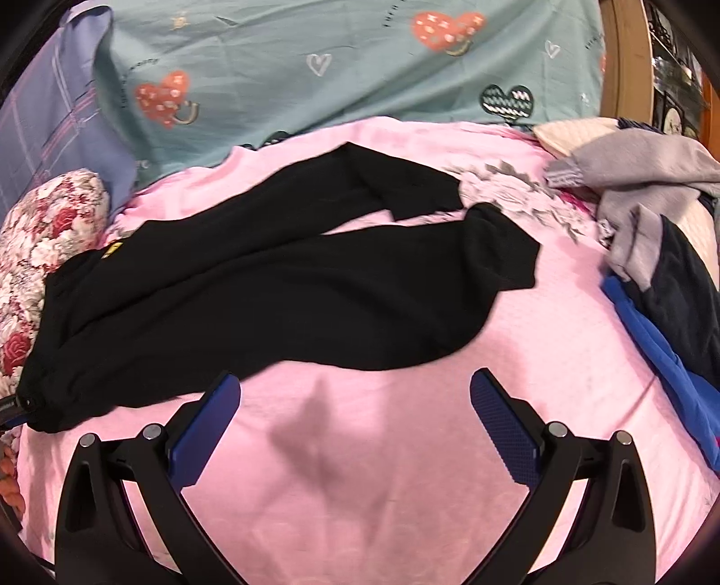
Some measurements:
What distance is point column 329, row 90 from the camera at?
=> 424 millimeters.
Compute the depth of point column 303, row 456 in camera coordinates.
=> 157 millimeters.
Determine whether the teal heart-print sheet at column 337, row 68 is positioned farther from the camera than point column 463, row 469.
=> Yes.
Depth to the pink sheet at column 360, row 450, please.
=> 157 millimeters.
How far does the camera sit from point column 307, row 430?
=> 169 millimeters.
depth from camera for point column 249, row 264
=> 276 millimeters.
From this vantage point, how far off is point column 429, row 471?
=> 142 millimeters.
